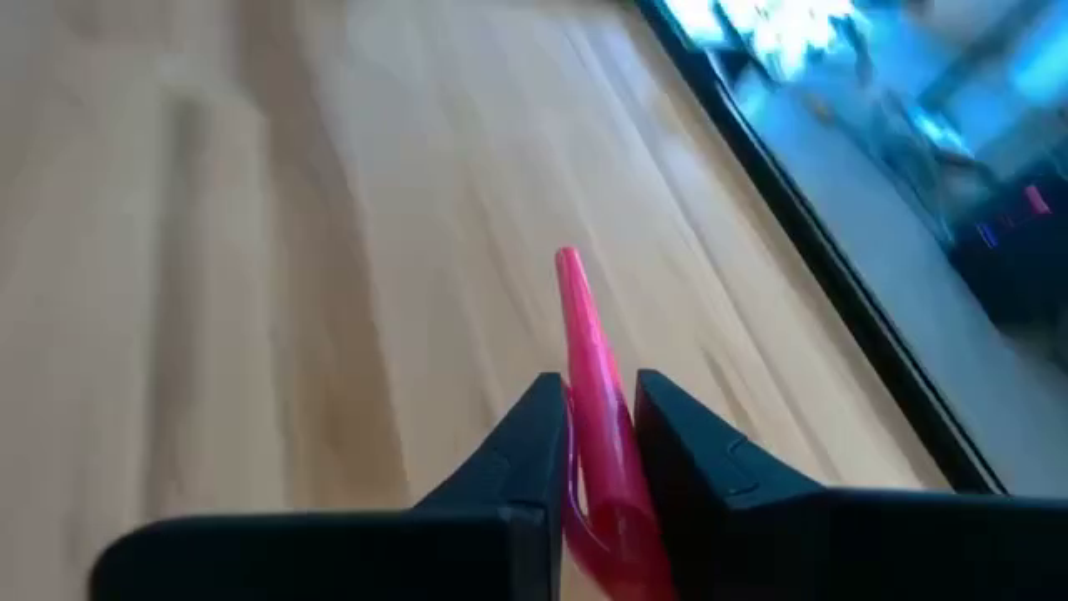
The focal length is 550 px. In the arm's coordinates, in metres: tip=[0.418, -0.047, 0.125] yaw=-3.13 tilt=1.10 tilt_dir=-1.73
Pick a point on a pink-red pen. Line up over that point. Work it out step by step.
Pink-red pen: pixel (613, 535)
Where the gripper would land: (597, 396)
Offset right in the image: about -0.003 m
Offset up in the image: about -0.030 m
Image right, in the arm's axes = (cos(yaw), sin(yaw)) = (cos(-3.13), sin(-3.13)) = (-1.000, -0.012)
Image up, in the arm's axes = (-sin(yaw), cos(yaw)) = (0.012, -1.000)
Move = offset right * image right + offset up * image up = -0.003 * (-1.000, -0.012) + (-0.030) * (0.012, -1.000) = (0.003, 0.030) m
Target = tip + move = (0.418, -0.047) + (0.003, 0.030) = (0.421, -0.017) m
Length of the move = sqrt(0.003^2 + 0.030^2) = 0.030 m
Lined up before moving (within 0.02 m)? 0.030 >= 0.02, so no
